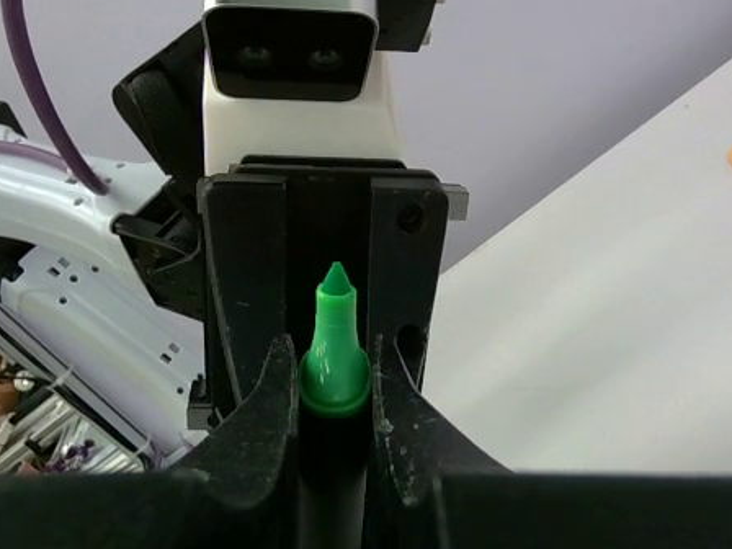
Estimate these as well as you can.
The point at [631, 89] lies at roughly 80.8 centimeters from the camera.
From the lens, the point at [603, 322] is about 55.1 centimeters away.
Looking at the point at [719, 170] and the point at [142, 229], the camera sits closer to the point at [142, 229].
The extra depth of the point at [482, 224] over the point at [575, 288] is 23.3 centimeters.
